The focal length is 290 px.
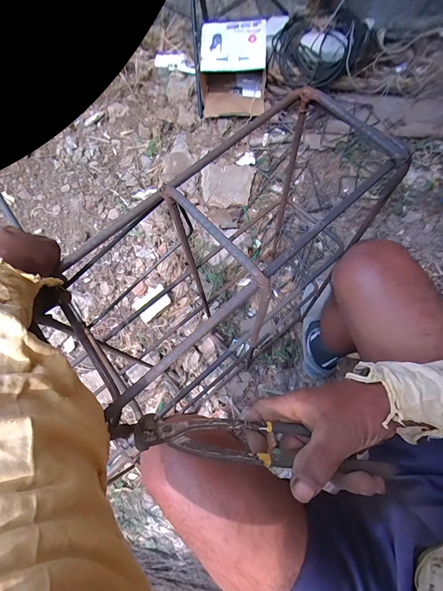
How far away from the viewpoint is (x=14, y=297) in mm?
196

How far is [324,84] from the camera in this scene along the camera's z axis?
39.00 inches

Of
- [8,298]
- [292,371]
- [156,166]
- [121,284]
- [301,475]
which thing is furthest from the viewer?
[156,166]

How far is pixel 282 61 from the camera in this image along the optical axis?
41.08 inches

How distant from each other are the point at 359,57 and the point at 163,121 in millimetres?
698

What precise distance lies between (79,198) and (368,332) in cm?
95.0

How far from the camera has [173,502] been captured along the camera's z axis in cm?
28.8

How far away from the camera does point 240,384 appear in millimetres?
768

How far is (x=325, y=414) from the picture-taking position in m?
0.248

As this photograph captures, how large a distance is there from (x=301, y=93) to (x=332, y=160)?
72.7 centimetres

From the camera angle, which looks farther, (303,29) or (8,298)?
(303,29)

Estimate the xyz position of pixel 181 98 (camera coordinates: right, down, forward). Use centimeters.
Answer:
(-14.9, -74.0, 108.8)

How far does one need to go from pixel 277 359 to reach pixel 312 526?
464 mm

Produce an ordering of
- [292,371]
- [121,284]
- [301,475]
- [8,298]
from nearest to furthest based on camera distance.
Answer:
1. [8,298]
2. [301,475]
3. [292,371]
4. [121,284]

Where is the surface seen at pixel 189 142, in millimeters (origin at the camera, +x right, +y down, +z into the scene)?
(-112, -532, 1007)

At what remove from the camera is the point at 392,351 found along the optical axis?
0.350 metres

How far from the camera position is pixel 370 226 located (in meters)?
0.874

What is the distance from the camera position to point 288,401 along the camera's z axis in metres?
0.275

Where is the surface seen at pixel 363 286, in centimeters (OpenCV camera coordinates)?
(17.5, -1.1, 35.7)

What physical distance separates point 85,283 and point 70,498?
832 millimetres

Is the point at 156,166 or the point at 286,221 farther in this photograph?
the point at 156,166

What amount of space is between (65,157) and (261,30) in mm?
779

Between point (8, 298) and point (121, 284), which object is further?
point (121, 284)
